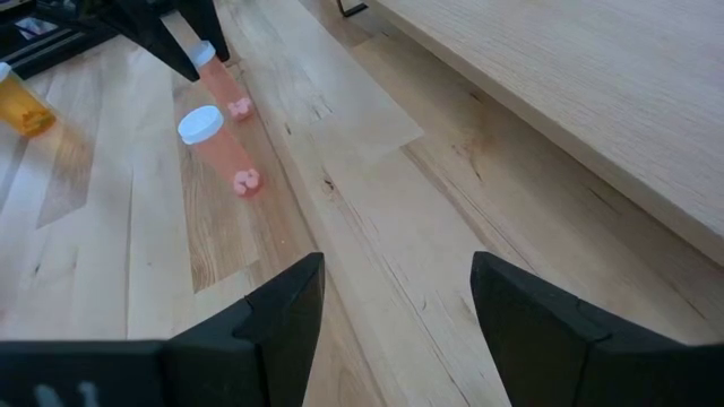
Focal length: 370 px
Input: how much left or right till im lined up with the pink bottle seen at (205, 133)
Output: left: 10.7 cm
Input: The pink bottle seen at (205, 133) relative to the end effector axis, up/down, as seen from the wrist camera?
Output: up: 1.8 cm
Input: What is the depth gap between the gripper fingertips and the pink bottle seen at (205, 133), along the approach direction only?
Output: 12.1 cm
